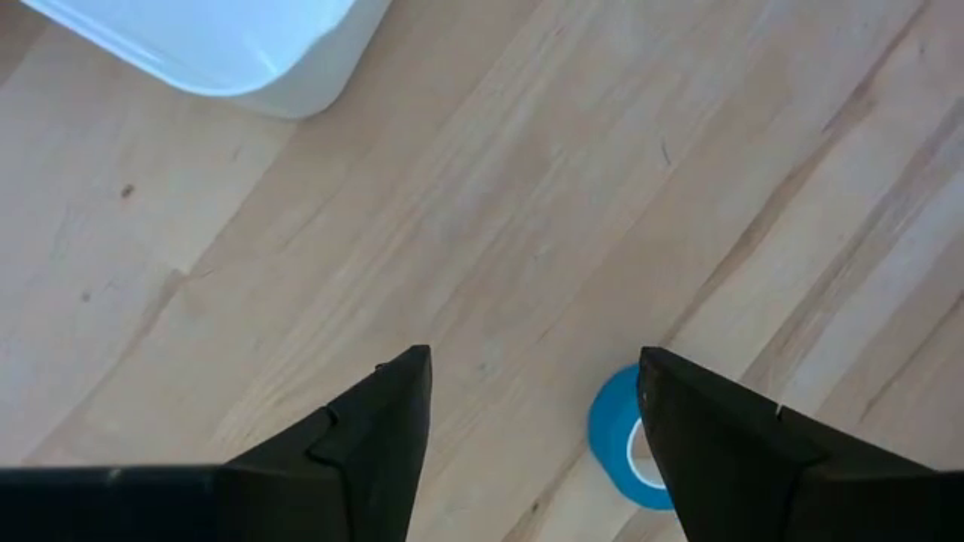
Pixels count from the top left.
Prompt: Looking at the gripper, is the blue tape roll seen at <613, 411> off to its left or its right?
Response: I'd say right.

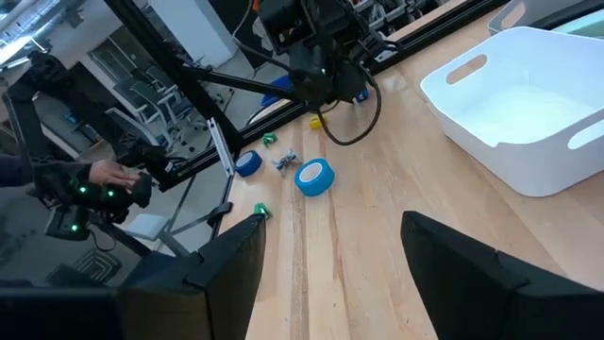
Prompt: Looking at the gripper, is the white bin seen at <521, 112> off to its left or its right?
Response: I'd say right.

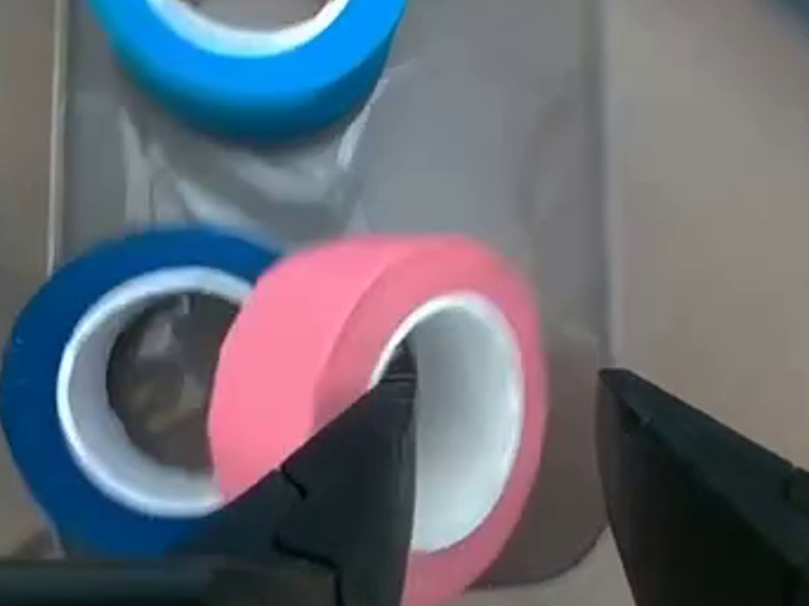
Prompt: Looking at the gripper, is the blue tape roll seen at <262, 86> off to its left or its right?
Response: I'd say left.

